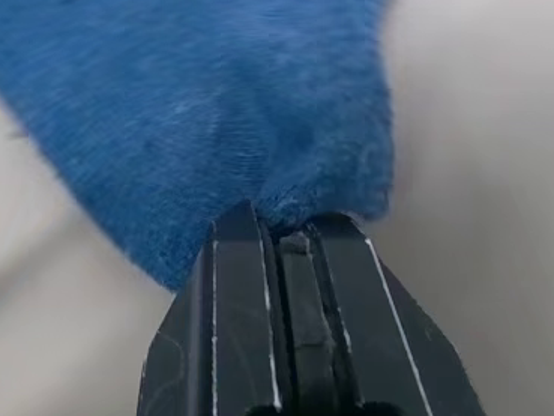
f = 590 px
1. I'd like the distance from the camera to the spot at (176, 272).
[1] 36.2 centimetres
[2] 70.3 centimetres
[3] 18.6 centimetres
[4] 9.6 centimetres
4
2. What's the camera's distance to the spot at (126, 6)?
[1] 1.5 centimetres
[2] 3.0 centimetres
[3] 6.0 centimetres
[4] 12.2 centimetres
4
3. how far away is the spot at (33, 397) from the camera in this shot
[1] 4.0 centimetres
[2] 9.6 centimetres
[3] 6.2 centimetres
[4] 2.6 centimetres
2
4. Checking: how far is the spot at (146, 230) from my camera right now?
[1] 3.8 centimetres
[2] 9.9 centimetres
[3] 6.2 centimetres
2
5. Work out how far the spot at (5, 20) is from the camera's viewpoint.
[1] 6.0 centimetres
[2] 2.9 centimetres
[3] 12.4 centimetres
3
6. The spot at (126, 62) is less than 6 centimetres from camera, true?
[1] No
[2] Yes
1
